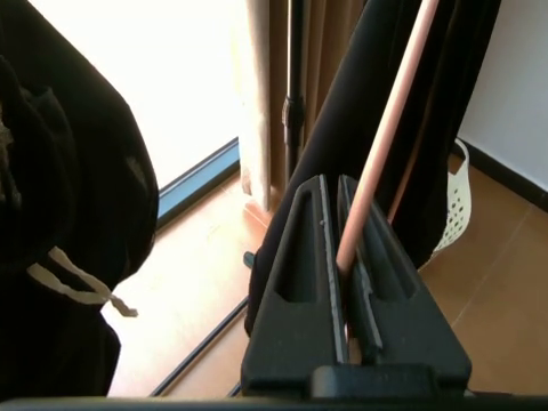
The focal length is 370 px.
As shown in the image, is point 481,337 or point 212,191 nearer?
point 481,337

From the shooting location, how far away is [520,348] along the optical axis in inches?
44.66

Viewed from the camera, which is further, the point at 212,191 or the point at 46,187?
the point at 212,191

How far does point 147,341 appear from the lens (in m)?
1.194

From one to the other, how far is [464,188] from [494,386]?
0.617 m

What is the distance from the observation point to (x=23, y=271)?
0.273 meters

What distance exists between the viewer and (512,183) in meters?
1.469

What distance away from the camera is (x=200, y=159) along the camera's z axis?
4.912 feet

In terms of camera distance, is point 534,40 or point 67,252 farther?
point 534,40

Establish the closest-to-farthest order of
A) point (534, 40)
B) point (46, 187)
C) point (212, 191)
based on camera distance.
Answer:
point (46, 187) < point (534, 40) < point (212, 191)

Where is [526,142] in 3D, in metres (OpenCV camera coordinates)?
(0.972, -0.244, 1.339)

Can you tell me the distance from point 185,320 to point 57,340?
943mm

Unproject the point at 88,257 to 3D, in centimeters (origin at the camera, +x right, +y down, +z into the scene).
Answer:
(-16.8, 4.8, 35.2)

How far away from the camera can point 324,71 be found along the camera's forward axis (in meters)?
1.038

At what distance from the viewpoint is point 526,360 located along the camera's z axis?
1.113 meters

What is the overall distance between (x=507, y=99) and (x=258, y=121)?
956 millimetres

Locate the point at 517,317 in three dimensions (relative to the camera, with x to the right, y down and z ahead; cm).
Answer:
(83.5, 38.6, 119.3)

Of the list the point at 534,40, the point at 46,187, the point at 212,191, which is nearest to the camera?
the point at 46,187

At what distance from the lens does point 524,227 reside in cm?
139.2

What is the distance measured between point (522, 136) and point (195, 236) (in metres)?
1.296

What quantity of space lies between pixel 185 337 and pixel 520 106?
1.421 metres

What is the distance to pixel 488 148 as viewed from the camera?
1484mm

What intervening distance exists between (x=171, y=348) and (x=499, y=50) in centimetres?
149.2
